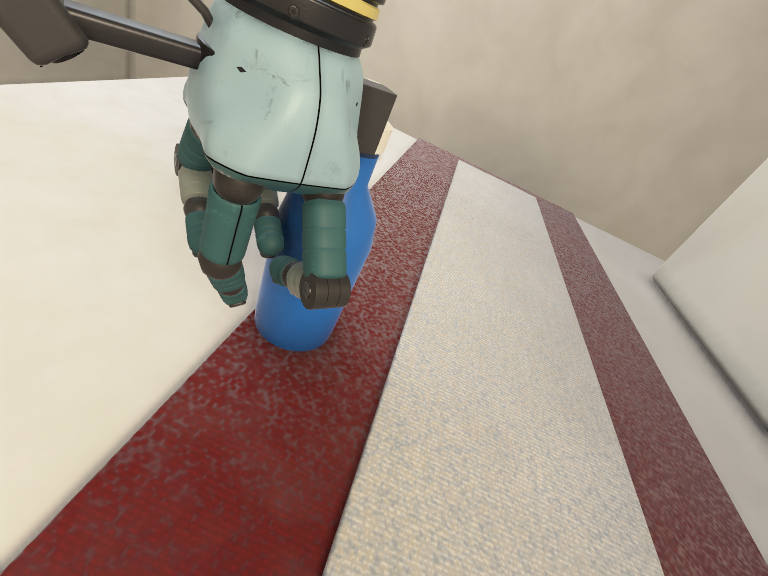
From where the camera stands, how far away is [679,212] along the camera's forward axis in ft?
7.000

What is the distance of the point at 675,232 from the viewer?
2.190 metres

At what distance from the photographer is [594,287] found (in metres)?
0.638

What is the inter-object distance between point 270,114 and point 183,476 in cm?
18.2

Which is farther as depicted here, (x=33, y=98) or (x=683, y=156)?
(x=683, y=156)

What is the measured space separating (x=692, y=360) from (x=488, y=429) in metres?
0.488

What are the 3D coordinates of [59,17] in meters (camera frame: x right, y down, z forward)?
(-0.095, -0.079, 0.111)

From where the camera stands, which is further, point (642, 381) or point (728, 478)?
point (642, 381)

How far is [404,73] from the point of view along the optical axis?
6.930ft

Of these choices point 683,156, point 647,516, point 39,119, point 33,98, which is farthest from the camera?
point 683,156

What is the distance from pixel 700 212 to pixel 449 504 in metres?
2.607

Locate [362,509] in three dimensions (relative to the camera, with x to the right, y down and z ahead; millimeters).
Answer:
(-12, 124, 211)

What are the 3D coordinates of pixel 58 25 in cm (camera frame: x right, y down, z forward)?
(-9.6, -7.7, 11.2)

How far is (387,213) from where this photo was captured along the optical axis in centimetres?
54.9

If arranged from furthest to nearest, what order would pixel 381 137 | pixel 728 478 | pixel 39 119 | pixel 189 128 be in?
pixel 39 119, pixel 728 478, pixel 381 137, pixel 189 128

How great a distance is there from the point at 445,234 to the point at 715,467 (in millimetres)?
401

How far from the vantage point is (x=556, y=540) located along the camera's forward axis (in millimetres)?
242

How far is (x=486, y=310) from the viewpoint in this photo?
0.432m

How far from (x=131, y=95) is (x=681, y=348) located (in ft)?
3.021

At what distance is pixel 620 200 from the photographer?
7.134ft

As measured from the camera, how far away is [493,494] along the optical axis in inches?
9.86

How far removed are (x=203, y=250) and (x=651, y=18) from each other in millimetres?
2415
